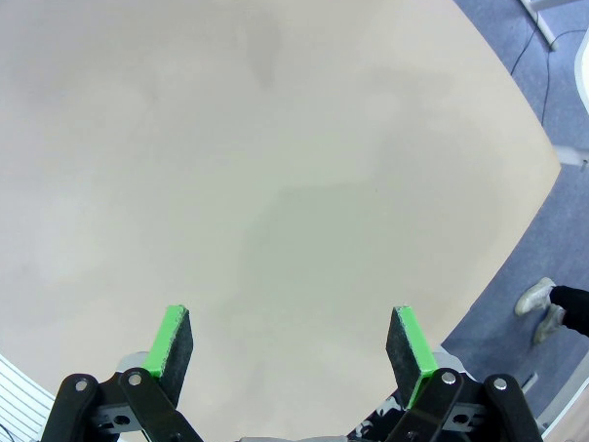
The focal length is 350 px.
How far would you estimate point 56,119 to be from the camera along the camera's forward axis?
0.242m

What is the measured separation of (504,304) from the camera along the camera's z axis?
1.473 m

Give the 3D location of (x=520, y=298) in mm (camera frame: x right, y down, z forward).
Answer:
(1144, 384, 1494)

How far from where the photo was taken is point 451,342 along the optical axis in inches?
56.54

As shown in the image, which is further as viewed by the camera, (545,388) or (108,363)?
(545,388)

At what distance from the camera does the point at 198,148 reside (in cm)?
27.4

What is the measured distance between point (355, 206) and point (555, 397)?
9.150 feet

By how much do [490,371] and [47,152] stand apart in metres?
2.019

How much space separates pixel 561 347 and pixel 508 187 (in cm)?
220.0

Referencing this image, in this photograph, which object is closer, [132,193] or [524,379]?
[132,193]

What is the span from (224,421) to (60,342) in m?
0.193

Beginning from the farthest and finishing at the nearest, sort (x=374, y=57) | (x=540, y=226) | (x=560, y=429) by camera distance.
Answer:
(x=540, y=226), (x=560, y=429), (x=374, y=57)

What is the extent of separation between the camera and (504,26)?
1216 mm

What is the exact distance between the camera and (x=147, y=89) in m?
0.255

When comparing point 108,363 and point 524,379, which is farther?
point 524,379

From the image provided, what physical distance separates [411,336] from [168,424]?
7.9 cm

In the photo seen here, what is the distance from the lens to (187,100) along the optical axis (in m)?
0.264

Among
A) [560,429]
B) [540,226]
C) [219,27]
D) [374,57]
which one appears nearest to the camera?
[219,27]

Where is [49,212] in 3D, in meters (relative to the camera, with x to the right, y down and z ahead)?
(-0.215, -0.009, 0.256)

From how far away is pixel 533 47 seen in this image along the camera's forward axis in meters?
1.260

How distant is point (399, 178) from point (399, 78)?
0.093 m

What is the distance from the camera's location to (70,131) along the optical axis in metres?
0.248

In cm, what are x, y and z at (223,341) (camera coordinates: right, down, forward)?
(-6.7, 11.4, 31.4)
